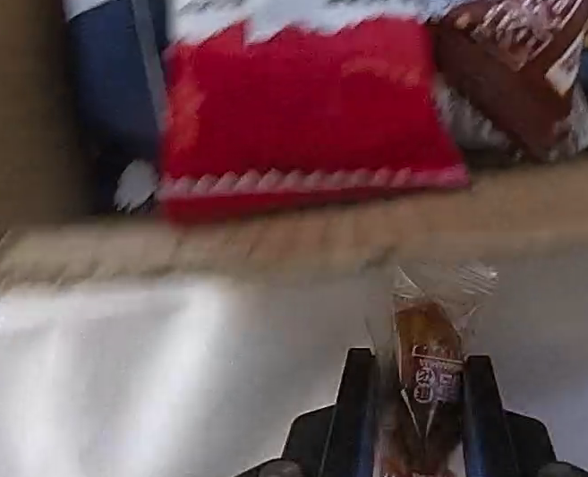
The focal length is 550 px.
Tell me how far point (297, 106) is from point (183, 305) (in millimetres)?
80

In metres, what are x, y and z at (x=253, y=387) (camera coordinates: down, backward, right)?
(0.035, -0.129, -0.010)

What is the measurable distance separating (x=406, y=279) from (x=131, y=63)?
0.234 ft

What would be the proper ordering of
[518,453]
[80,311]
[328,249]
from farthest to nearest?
1. [80,311]
2. [518,453]
3. [328,249]

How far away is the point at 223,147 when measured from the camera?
0.235ft

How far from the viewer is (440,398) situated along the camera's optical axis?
110 mm

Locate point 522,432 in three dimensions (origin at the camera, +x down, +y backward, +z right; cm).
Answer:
(3.5, -8.7, 3.9)

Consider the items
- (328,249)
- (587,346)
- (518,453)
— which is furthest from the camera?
(587,346)

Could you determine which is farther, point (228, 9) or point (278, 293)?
point (278, 293)

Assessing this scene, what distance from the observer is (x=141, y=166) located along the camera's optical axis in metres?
0.10

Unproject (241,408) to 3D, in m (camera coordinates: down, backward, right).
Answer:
(0.040, -0.128, -0.014)

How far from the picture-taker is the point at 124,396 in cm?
13.3

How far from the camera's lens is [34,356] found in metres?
0.14

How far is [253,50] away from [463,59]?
0.03 meters

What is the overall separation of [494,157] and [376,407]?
0.05 m

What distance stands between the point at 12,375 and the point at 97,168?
7.3cm

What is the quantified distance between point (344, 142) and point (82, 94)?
0.05 metres

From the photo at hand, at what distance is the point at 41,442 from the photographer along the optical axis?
0.438 ft

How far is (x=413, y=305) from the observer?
11.5 cm

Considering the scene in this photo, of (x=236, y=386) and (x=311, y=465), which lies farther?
(x=236, y=386)

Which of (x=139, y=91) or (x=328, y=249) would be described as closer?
(x=328, y=249)

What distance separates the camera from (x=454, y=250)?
0.05 metres

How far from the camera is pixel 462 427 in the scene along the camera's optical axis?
103mm
